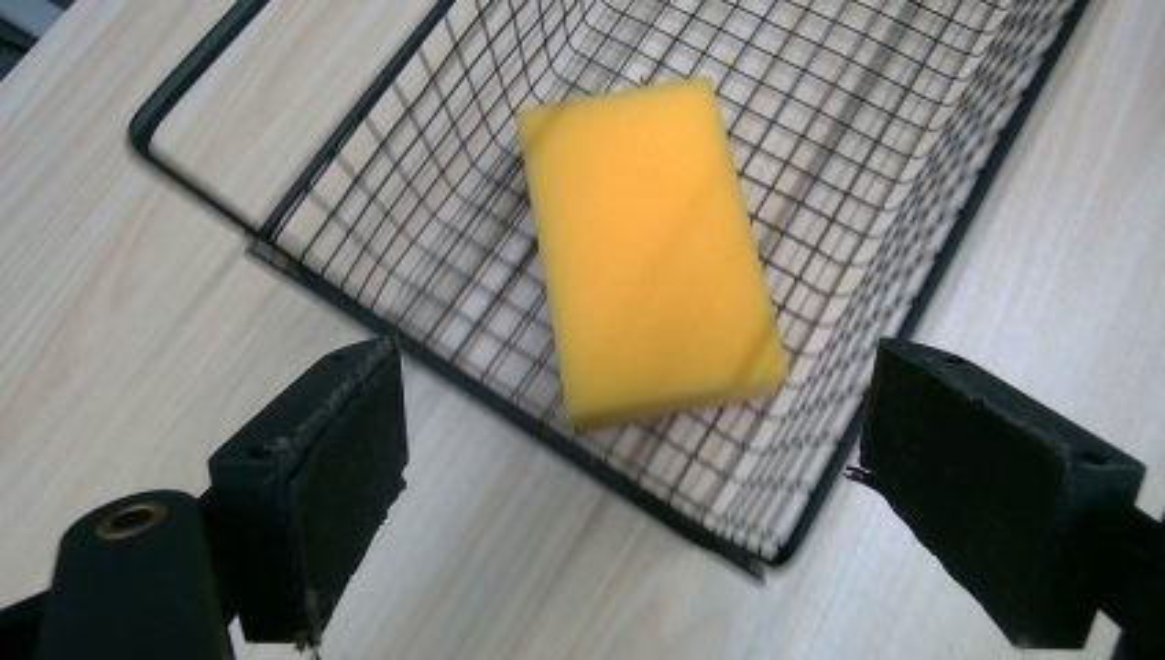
Input: How far does the camera sit from the sponge at pixel (x=647, y=248)?
Output: 0.185 m
Input: how wide the sponge at pixel (x=647, y=248) is?
Output: 0.065 m
Input: How long is the sponge at pixel (x=647, y=248) at its longest point?
Output: 0.107 m
